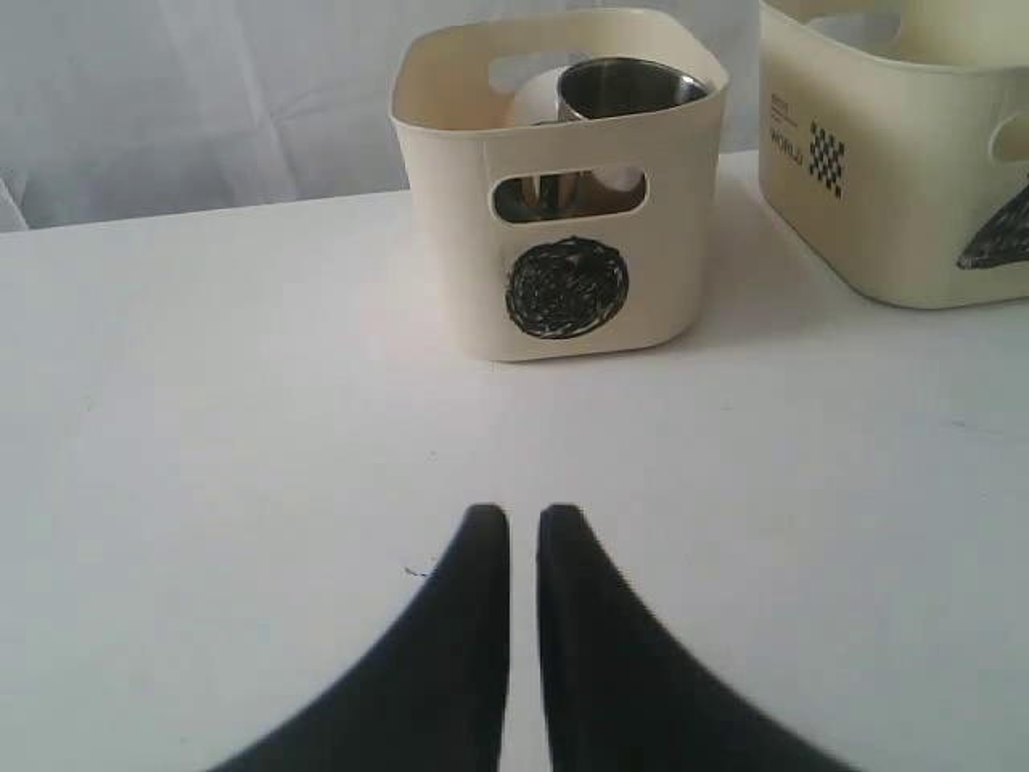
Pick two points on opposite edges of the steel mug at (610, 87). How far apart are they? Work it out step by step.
Physical size ≈ 7.7 cm
Opposite edges: (559, 93), (693, 78)
Size in pixels = √((693 - 559)² + (93 - 78)²) = 135 px
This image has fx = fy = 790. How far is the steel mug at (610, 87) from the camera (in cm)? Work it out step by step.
Depth = focal length × physical size / size in pixels = 790 × 7.7 / 135 = 45.1 cm
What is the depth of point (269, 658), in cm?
32.7
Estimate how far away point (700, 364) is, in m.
0.458
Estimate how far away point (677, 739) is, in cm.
6.1
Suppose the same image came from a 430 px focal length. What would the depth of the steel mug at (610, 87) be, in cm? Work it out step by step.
Depth = focal length × physical size / size in pixels = 430 × 7.7 / 135 = 24.5 cm
